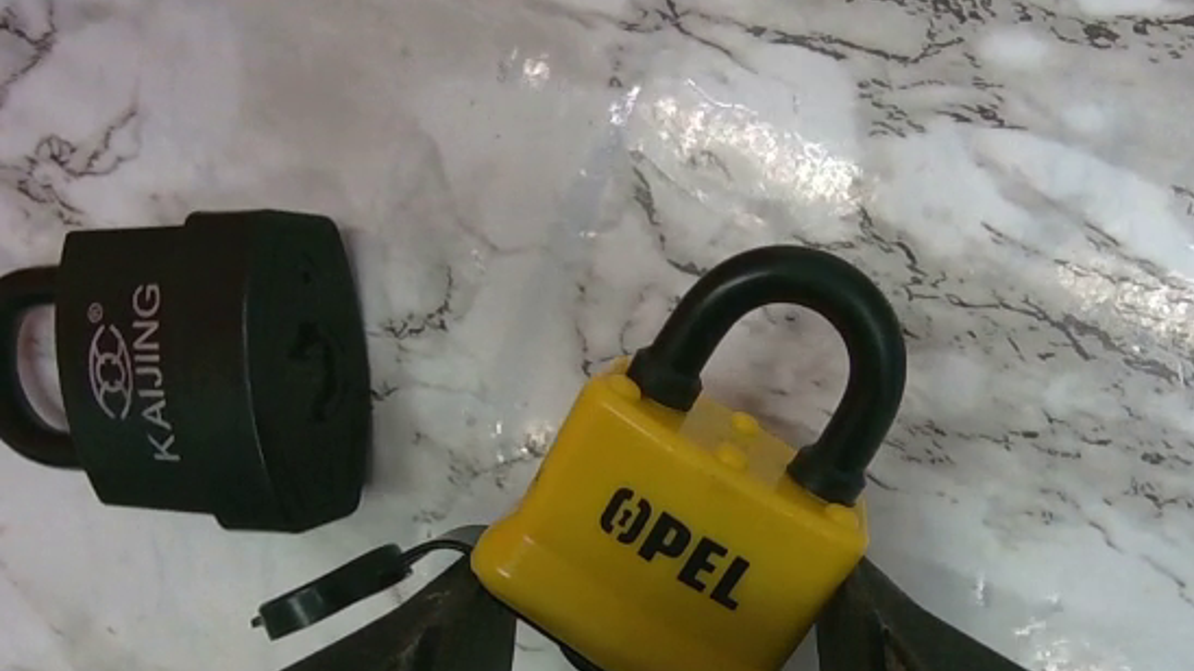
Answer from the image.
> Next: overall length of the yellow-bodied padlock seen at (676, 545).
(A) 26mm (B) 98mm (C) 63mm (D) 41mm
(C)
